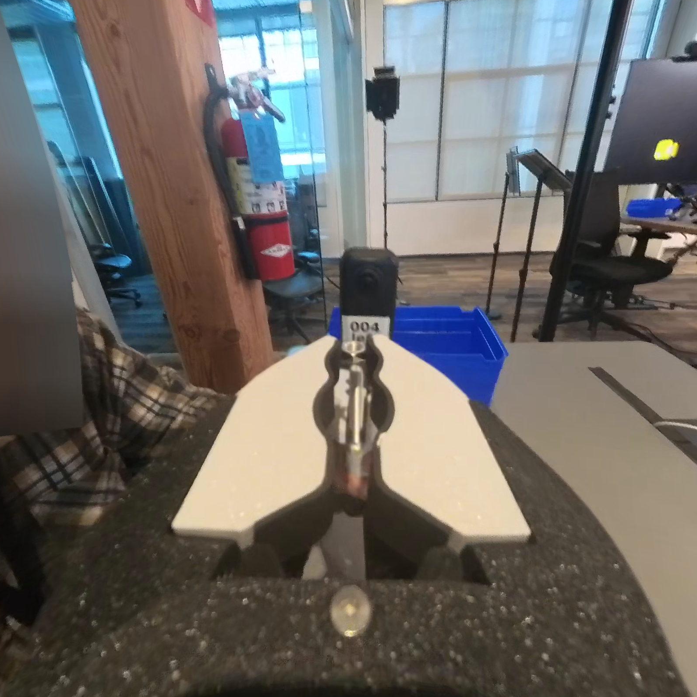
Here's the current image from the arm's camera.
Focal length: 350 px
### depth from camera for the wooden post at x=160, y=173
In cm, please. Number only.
68.4

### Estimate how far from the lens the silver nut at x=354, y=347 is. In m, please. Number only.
0.154

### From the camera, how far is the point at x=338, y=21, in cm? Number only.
360.2

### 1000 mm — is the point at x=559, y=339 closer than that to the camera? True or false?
False.

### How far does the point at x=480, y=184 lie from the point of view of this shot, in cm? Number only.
483.8

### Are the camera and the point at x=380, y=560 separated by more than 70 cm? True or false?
False.

